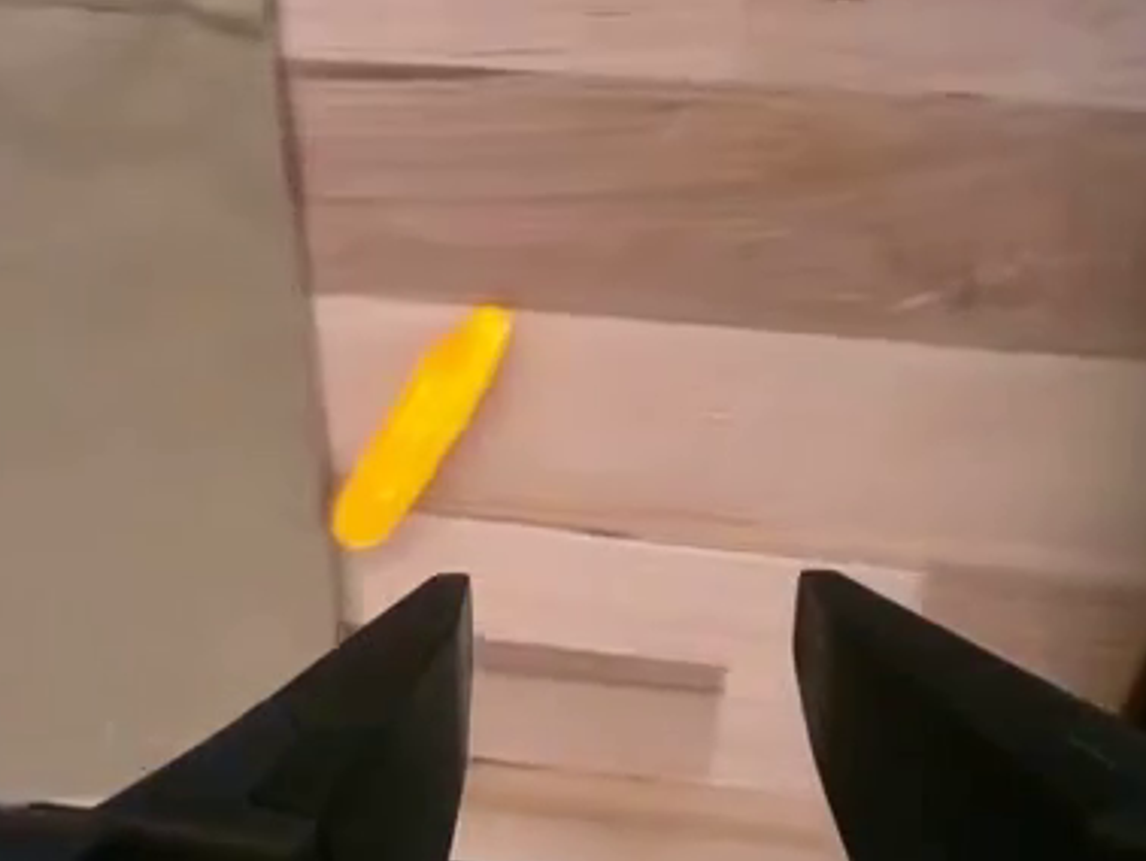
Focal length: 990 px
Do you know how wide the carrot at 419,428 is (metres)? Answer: 0.016 metres
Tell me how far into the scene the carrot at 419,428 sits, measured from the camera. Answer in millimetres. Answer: 197 millimetres
